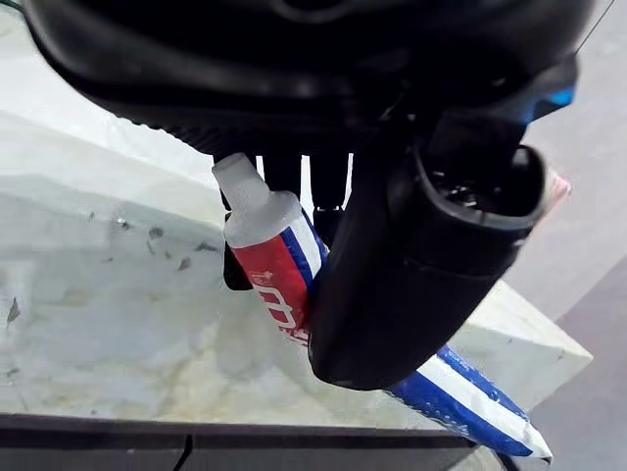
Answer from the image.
[INFO] less depth (pixel 126,413 vs pixel 38,141): pixel 38,141
[INFO] measured depth of pixel 339,259: 66mm
[INFO] pixel 42,167 or pixel 54,396 nearer camera: pixel 42,167
[INFO] pixel 108,191 vs pixel 281,200 nearer: pixel 281,200
[INFO] pixel 339,259 ↔ pixel 108,191 distance: 136mm
[INFO] distance between pixel 42,167 and pixel 54,396: 122mm
